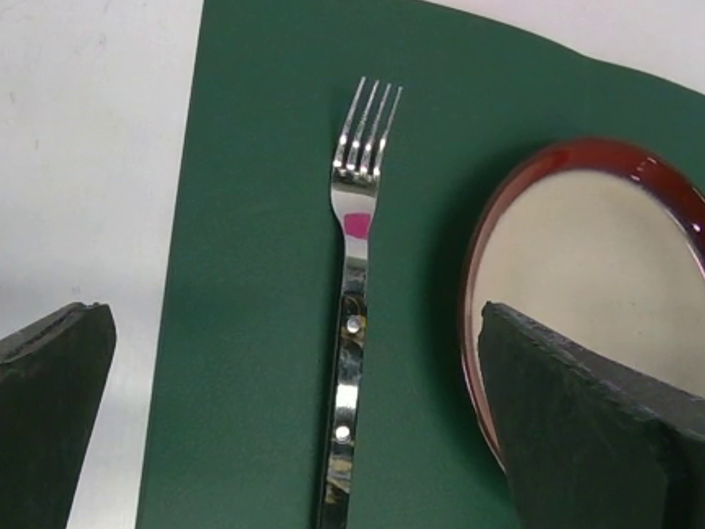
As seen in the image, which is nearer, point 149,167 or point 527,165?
point 149,167

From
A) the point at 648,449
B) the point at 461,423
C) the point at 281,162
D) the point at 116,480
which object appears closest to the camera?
the point at 648,449

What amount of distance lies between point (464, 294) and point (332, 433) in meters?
0.087

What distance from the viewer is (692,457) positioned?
0.073 metres

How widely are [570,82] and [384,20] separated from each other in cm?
12.1

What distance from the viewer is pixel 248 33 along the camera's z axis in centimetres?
28.8

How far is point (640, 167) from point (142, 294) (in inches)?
10.77

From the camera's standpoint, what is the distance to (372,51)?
1.039 feet

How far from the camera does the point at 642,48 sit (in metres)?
0.407

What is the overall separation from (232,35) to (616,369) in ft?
0.775

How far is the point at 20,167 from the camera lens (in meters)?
0.237

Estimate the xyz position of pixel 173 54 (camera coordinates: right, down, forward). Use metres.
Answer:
(-0.078, -0.092, 0.271)

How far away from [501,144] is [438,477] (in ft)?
0.561

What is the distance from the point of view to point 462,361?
294 mm

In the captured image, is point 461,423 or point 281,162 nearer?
point 281,162

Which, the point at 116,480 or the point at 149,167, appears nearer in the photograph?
the point at 116,480

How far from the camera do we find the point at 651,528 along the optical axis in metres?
0.081

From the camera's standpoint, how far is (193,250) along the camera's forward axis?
0.263 m

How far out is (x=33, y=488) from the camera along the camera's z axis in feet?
0.344

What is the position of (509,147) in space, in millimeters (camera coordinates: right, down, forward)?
(83, -62, 347)

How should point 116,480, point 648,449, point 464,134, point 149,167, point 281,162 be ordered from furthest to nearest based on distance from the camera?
1. point 464,134
2. point 281,162
3. point 149,167
4. point 116,480
5. point 648,449

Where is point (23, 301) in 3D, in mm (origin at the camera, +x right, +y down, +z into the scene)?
(-125, 14, 232)

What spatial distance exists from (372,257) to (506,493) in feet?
0.425
